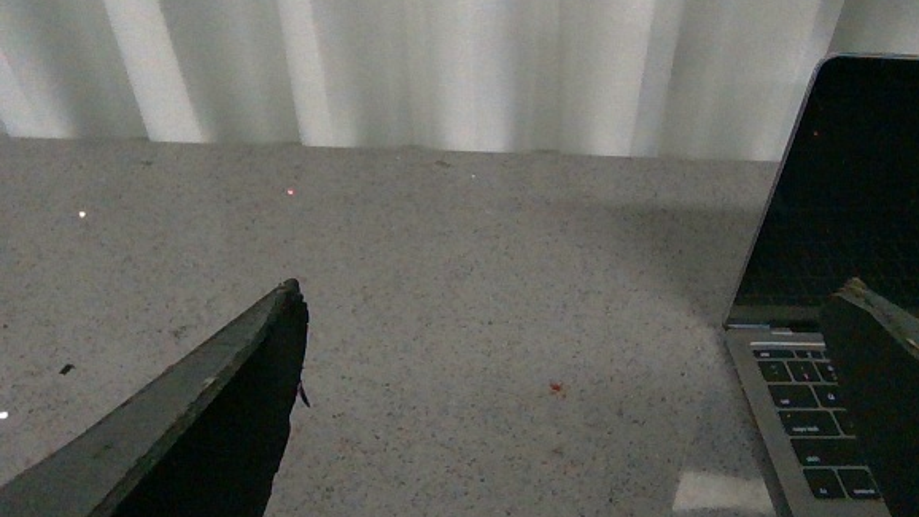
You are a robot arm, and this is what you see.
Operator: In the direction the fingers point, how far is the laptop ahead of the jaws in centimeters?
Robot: 22.3
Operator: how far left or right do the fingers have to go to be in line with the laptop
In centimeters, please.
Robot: 20.9 right
